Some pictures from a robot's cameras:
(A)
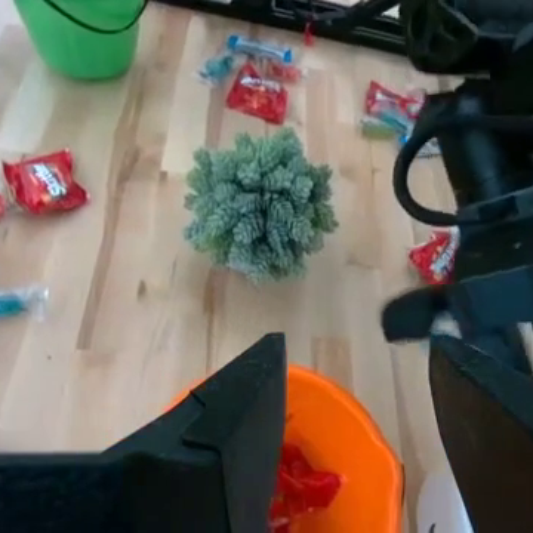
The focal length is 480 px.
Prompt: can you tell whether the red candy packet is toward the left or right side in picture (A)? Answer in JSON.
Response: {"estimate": "left"}

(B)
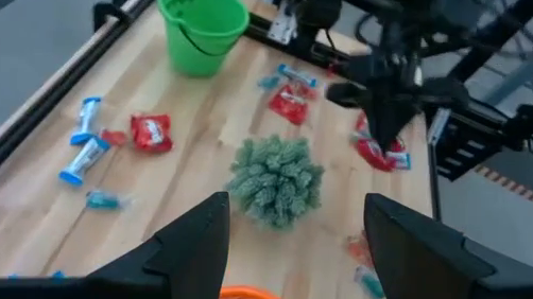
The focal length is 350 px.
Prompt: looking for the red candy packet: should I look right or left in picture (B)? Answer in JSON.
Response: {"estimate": "left"}

